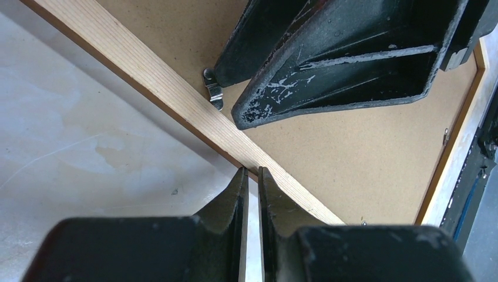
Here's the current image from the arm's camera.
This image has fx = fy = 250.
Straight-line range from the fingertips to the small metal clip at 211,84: 5.6 centimeters.
